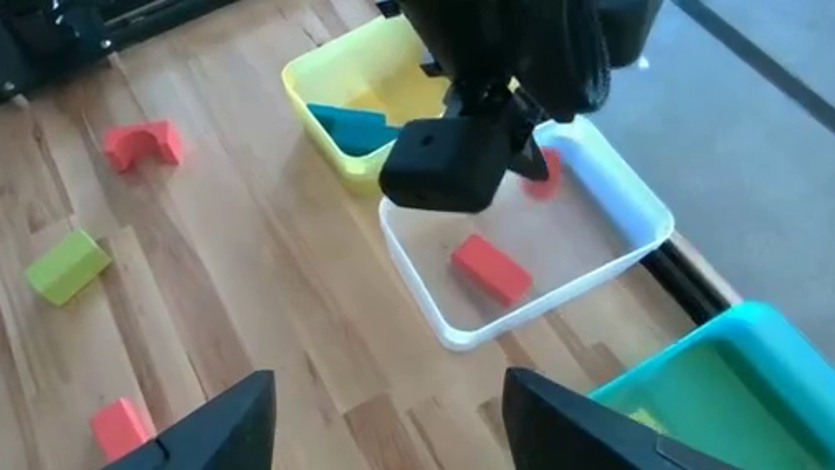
Input: how far sideways is the red block near (490, 267) from the tool tip
Give it in millimetres. Tell me briefly.
Output: It comes to 106 mm to the right.
Input: If you want to line up with the yellow-green block near (75, 262), is it a left or a right move? Tell me briefly.
Output: The yellow-green block near (75, 262)? left.
